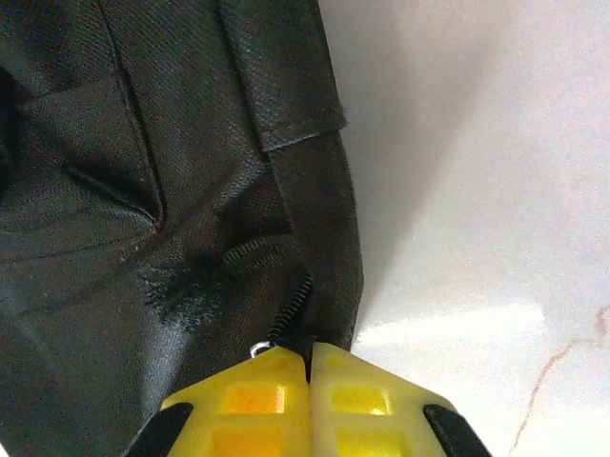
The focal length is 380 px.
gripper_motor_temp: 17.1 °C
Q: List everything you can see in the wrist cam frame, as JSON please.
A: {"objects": ["black fabric item", "dark cord", "small shiny metal piece", "yellow gripper fingers", "white surface"]}
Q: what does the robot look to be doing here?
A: It seems to be gripping or pulling a small part at the edge of a black fabric item, possibly a zipper.
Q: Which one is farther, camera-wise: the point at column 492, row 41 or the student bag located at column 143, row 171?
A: The student bag located at column 143, row 171 is further away.
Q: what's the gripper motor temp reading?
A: 17.1 °C
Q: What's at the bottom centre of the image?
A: A pair of yellow gripper fingers with their tips close together.
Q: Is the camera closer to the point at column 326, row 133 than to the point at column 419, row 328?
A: Yep
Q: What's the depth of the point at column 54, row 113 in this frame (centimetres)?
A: Roughly 15 centimeters from the viewpoint.
